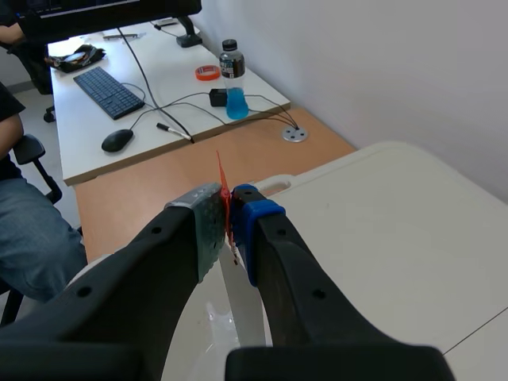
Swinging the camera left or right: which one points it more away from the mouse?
right
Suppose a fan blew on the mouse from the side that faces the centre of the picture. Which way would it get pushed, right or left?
left
